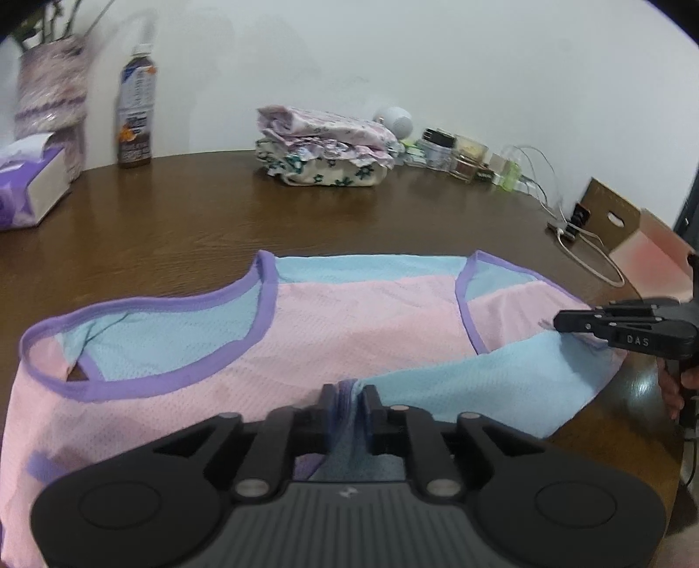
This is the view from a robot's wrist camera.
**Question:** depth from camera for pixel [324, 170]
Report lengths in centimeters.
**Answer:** Approx. 41.4 centimeters.

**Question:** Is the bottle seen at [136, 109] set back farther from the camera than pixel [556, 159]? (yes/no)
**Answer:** No.

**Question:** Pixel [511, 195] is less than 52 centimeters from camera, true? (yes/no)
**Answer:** No.

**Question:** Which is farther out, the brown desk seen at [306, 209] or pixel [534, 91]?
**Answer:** Pixel [534, 91].

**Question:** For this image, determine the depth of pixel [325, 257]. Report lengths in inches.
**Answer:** Approx. 10.9 inches.

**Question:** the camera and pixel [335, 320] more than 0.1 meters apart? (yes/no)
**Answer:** Yes.

